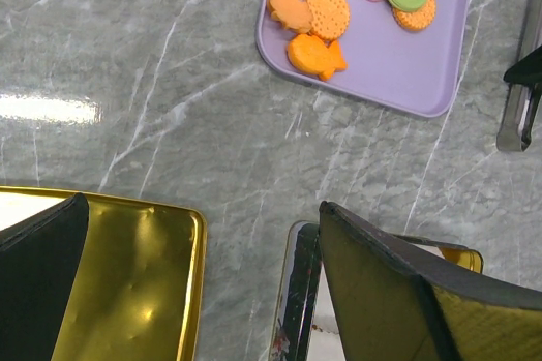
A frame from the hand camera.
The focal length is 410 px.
Operator: Does the purple tray at (401, 69) lie on the left-hand or right-hand side of the gripper?
Robot: right
Operator: Please estimate how far the purple tray at (401, 69) lies ahead of the gripper tips along its pointing axis.
Robot: 24.7 centimeters
